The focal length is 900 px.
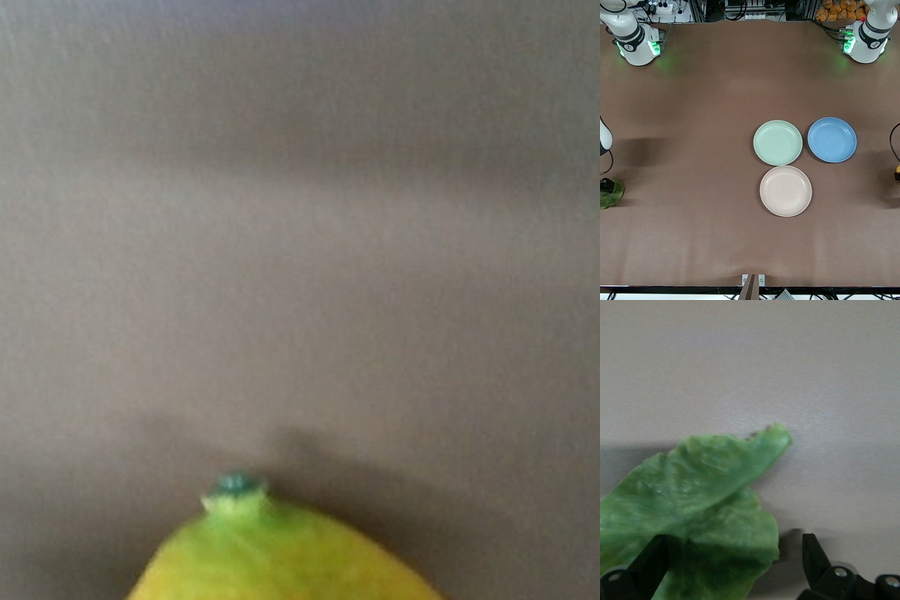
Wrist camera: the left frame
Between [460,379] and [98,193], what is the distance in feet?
0.211

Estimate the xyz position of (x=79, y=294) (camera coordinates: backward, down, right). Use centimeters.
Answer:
(-14.5, -0.1, -3.5)

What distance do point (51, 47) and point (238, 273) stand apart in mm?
42

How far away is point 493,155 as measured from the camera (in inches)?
5.28

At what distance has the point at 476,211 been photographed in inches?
5.39

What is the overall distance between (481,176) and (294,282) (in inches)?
1.29

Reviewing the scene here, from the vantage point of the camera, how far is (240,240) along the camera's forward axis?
141mm

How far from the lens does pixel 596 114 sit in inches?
5.17

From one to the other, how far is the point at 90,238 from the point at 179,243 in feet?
0.045

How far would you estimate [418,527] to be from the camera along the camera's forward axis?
0.506ft

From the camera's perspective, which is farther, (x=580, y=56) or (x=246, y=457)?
(x=246, y=457)

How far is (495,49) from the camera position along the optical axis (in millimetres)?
130

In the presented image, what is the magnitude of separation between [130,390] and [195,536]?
3.0 centimetres

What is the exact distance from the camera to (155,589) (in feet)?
0.420

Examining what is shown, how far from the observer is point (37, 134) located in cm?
13.8

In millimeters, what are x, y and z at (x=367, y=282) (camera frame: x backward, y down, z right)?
(-141, -2, 11)

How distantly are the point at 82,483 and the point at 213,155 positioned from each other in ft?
0.204

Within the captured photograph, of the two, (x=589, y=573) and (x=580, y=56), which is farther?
(x=589, y=573)

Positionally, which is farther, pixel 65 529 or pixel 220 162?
pixel 65 529

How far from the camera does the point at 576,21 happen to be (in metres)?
0.128

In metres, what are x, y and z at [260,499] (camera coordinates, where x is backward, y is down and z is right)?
(-0.131, 0.030, -0.006)
